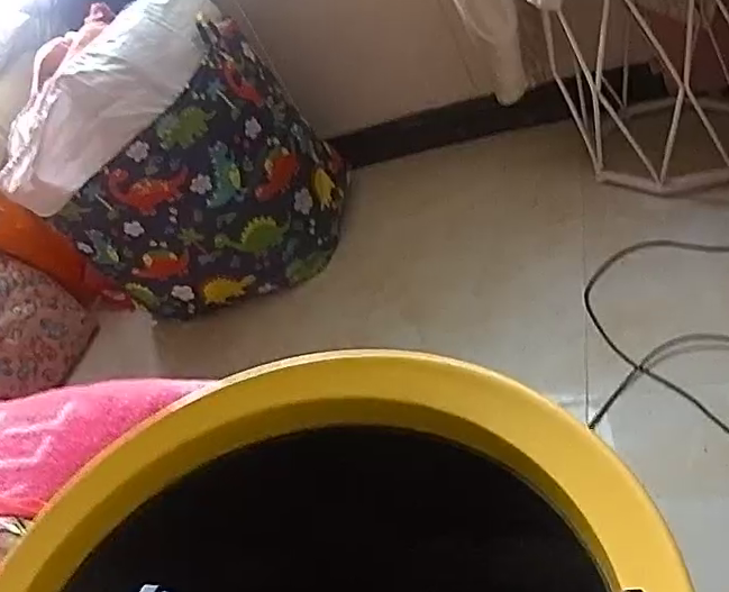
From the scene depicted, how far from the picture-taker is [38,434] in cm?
38.3

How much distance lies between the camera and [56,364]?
149.6 centimetres

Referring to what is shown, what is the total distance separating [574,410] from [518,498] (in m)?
0.67

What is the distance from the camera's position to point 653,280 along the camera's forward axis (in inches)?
37.83

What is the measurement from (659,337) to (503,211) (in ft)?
1.46

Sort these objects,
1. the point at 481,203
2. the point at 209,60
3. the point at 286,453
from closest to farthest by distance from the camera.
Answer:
the point at 286,453 → the point at 209,60 → the point at 481,203

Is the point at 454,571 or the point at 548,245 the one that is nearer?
the point at 454,571

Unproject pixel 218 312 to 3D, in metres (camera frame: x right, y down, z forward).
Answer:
(-0.301, 0.030, 1.406)

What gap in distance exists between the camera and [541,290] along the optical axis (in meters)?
1.05

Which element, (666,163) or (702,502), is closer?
(702,502)

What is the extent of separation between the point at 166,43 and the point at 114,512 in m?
1.02

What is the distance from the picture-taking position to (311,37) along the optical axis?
138.3cm

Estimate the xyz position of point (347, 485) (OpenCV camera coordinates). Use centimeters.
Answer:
(-0.7, 7.7, 27.4)

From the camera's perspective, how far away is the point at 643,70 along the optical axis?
128.9 cm

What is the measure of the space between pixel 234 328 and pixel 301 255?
19.5 centimetres

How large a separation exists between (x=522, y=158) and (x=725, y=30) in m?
0.49

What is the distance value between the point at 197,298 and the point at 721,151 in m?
1.00

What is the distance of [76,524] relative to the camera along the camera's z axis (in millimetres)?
259

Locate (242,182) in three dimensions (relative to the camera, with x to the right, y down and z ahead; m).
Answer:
(-0.217, -0.206, 1.212)

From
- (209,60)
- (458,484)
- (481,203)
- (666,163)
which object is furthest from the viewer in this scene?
(481,203)

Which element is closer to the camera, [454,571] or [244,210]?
[454,571]

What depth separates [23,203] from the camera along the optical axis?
1.17 meters

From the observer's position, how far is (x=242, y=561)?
292mm
